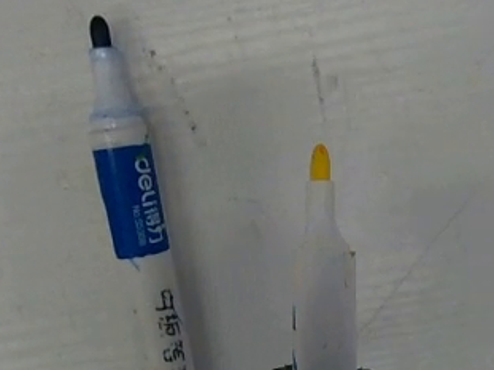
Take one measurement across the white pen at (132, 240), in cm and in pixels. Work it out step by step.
Physical size ≈ 1.3 cm
Endpoints: (114, 244), (167, 233)
Apparent size = √((167 − 114)² + (244 − 233)²) = 54 px
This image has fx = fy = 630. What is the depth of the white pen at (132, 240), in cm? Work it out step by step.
Depth = focal length × physical size / apparent size = 630 × 1.3 / 54 = 15.2 cm
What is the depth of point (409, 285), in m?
0.19
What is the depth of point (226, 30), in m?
0.16
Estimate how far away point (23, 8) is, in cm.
15.3
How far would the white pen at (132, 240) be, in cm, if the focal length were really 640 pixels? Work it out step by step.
Depth = focal length × physical size / apparent size = 640 × 1.3 / 54 = 15.4 cm
